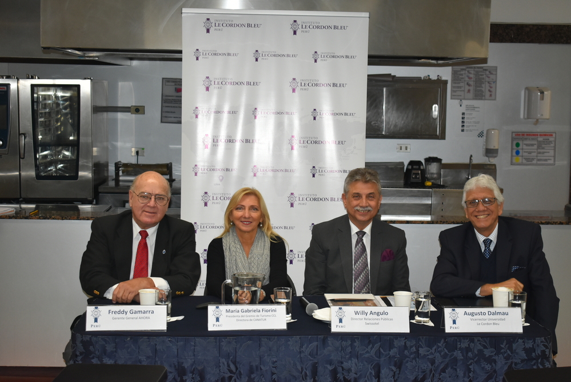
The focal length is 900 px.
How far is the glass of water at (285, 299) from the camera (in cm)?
364.7
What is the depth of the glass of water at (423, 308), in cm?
361.5
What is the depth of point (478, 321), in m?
3.467
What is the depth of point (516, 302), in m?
3.585
